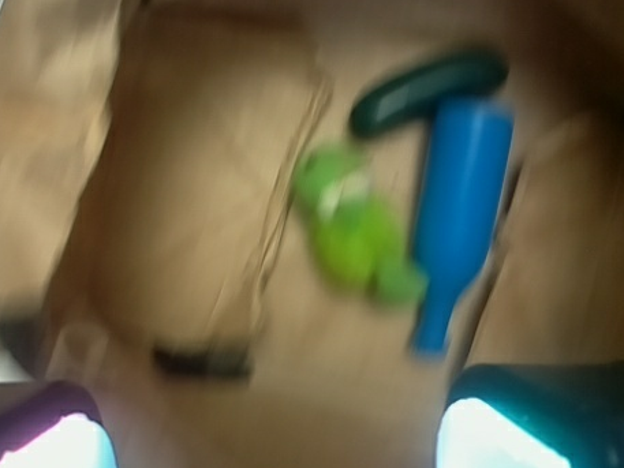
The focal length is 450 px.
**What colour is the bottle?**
Bright blue

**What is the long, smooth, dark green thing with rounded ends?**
It looks like a cucumber.

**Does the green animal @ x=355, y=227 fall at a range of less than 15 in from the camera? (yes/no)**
yes

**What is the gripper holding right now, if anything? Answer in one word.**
Nothing

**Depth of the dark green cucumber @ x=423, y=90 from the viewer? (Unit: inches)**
7.9 in

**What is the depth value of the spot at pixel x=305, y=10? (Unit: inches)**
8.3 in

